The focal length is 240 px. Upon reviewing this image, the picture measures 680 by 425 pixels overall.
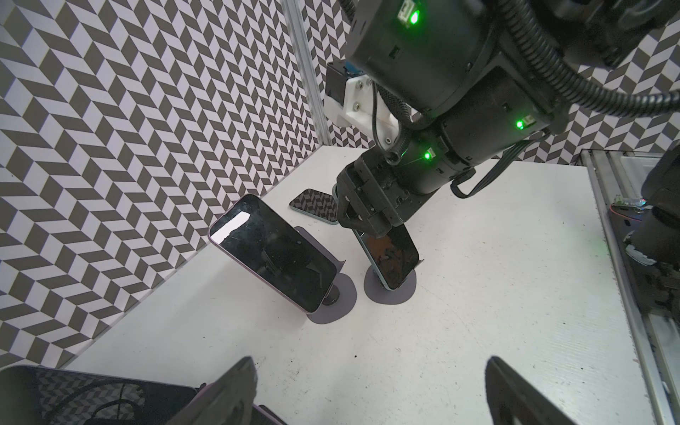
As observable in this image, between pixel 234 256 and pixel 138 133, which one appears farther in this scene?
pixel 138 133

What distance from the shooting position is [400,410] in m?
0.261

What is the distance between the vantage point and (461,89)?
0.406 ft

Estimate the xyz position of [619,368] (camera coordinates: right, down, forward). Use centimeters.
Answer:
(27.7, 13.9, 25.7)

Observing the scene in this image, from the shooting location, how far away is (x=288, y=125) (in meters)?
0.683

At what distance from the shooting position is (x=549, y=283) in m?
0.339

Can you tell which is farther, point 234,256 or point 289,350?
point 289,350

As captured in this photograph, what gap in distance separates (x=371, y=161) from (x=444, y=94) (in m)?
0.085

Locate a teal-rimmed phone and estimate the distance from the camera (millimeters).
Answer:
(392, 258), 320 millimeters

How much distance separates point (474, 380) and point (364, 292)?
6.86 inches

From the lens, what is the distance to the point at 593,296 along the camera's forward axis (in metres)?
0.316

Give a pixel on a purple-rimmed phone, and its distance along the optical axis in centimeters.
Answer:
(272,253), 28.7 centimeters

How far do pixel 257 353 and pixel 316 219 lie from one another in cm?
26.9

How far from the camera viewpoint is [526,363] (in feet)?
0.899

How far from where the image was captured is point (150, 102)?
409mm

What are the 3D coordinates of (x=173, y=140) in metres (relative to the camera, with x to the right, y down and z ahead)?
(-0.364, -0.161, 0.450)

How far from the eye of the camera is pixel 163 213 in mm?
457

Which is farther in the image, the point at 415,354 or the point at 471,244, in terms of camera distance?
the point at 471,244

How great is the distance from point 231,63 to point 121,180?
30.9cm
